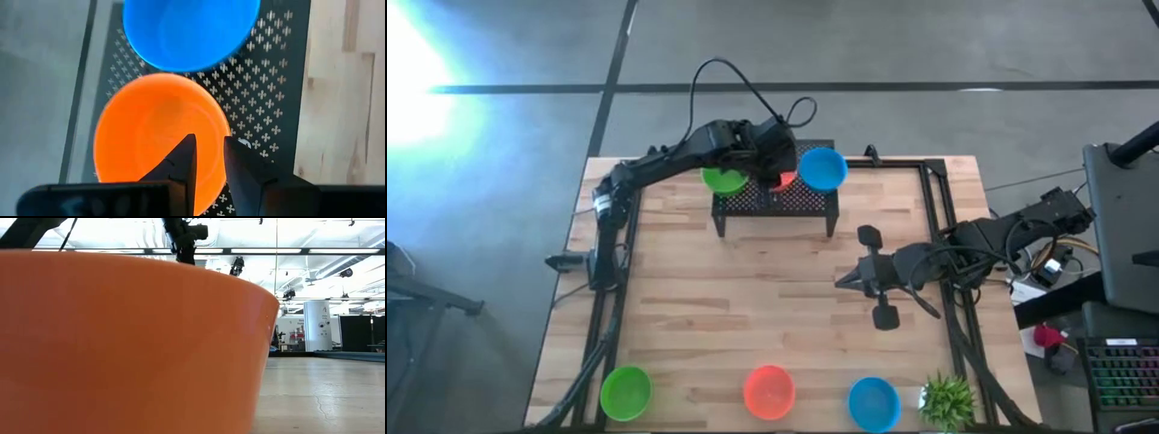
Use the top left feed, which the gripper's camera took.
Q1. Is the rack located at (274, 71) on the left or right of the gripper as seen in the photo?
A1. right

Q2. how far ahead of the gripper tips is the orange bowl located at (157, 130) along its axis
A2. 3.6 in

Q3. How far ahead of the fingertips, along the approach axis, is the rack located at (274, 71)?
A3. 3.7 in

